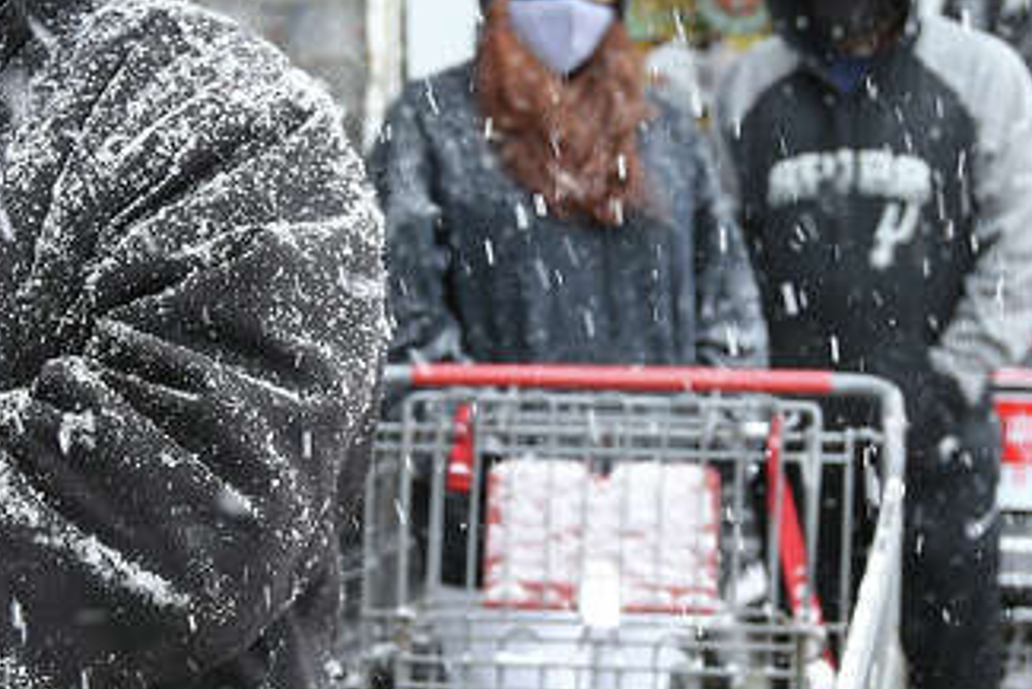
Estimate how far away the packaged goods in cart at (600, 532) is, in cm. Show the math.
Endpoints: (483, 542), (720, 542)
True size ≈ 34.4 cm
Size in the image = 720 − 483 = 237 px
Focal length ≈ 2420 px
Depth = focal length × true size / size in the image = 2420 × 34.4 / 237 = 351.3 cm
